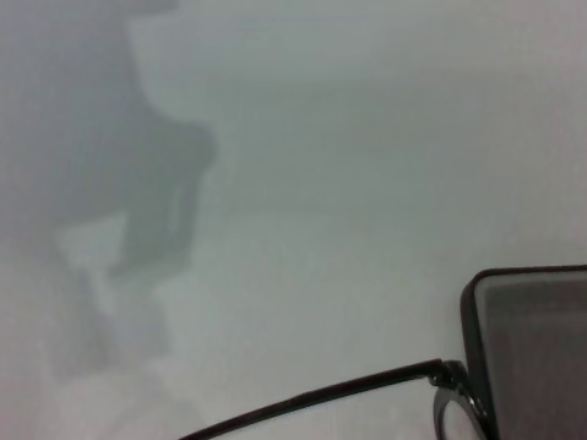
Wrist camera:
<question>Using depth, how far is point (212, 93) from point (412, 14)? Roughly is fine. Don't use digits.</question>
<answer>three inches</answer>
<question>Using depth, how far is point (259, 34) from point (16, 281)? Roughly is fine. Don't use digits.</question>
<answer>five inches</answer>
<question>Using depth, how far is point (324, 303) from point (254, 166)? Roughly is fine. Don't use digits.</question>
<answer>two inches</answer>
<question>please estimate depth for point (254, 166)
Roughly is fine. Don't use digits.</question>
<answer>ten inches</answer>
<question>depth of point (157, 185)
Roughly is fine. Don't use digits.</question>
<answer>ten inches</answer>
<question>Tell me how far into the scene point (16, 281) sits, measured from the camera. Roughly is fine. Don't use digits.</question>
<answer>ten inches</answer>
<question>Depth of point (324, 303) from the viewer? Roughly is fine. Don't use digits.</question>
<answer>ten inches</answer>
